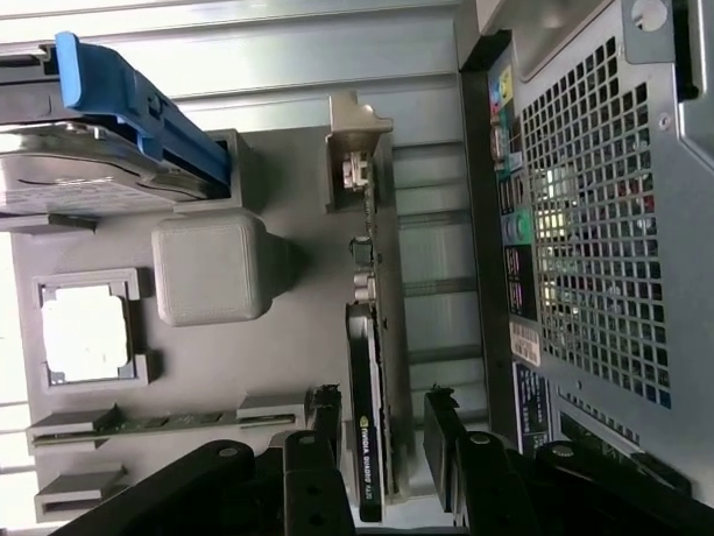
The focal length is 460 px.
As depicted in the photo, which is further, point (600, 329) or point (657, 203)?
point (600, 329)

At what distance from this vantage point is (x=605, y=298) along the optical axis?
6.16 inches

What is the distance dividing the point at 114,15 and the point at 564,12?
241mm

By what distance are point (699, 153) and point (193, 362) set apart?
24.5cm

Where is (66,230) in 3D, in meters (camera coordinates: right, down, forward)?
(-0.155, -0.020, 0.243)

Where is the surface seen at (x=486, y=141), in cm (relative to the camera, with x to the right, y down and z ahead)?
(7.0, -6.9, 24.9)

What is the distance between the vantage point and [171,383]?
0.259 metres

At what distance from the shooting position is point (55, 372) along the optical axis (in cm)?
24.5

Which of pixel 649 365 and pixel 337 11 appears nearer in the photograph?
pixel 649 365

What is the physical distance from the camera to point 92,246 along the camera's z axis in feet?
0.841

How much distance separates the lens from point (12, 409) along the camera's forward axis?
0.269 meters

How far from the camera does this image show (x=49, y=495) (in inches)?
9.27

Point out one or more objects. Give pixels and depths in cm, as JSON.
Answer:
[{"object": "gpu", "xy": [368, 367], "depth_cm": 18.8}]

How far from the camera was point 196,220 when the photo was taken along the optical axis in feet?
0.399

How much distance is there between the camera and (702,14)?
0.114m

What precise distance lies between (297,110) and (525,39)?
12.6 centimetres

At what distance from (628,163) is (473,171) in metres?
0.117

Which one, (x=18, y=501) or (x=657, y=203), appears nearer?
(x=657, y=203)
